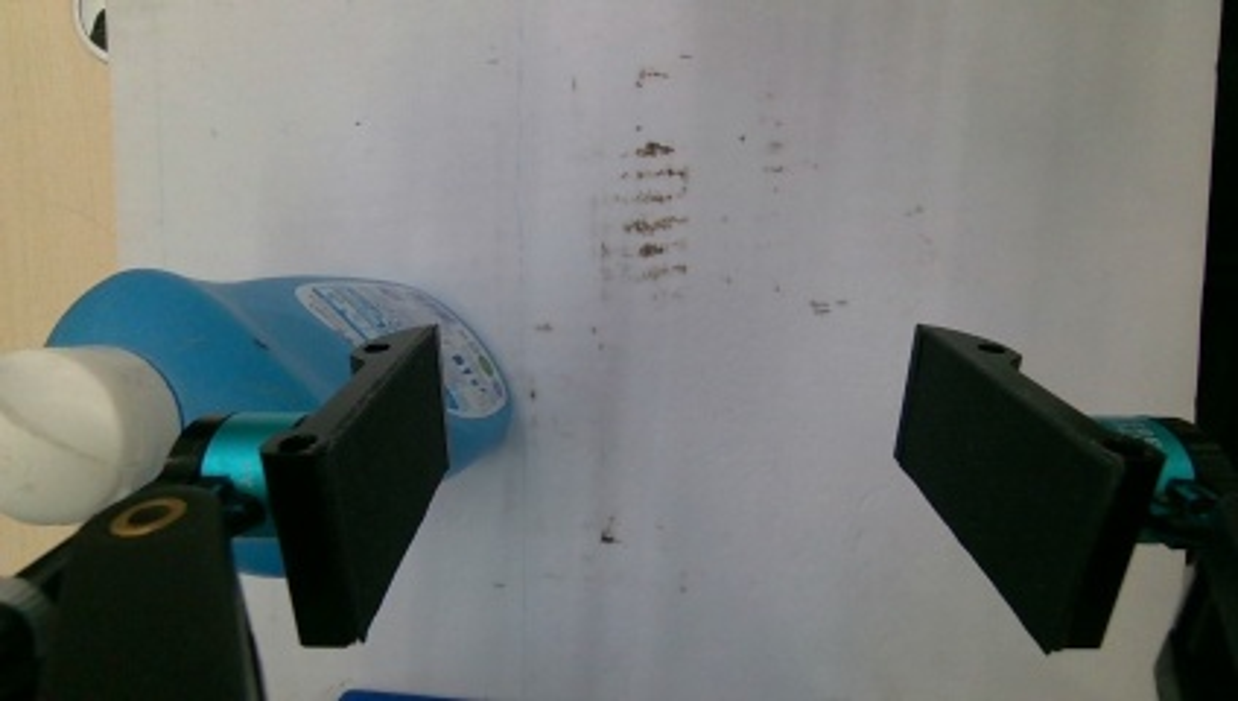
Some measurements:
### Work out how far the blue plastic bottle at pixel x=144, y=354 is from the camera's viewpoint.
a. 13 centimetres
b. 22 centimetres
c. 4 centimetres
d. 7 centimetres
a

